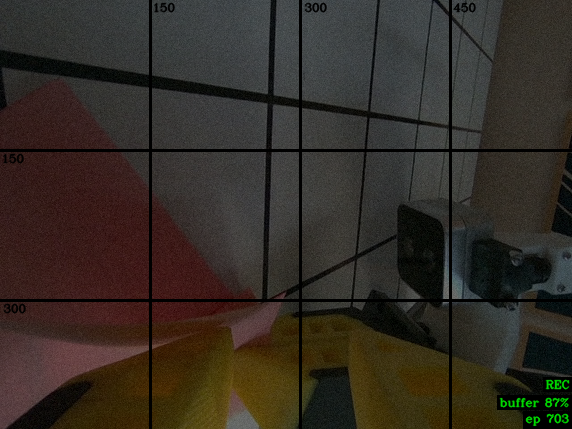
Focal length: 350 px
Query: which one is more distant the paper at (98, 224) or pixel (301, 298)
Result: pixel (301, 298)
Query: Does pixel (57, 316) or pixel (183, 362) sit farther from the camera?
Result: pixel (57, 316)
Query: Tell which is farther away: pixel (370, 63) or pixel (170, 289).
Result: pixel (370, 63)
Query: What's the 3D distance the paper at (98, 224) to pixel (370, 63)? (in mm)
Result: 191
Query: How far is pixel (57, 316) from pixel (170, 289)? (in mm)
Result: 38
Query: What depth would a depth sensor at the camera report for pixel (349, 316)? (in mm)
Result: 176
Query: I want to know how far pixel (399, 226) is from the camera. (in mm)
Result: 178
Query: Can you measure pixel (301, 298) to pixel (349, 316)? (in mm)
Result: 40
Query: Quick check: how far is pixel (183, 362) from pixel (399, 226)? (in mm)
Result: 134
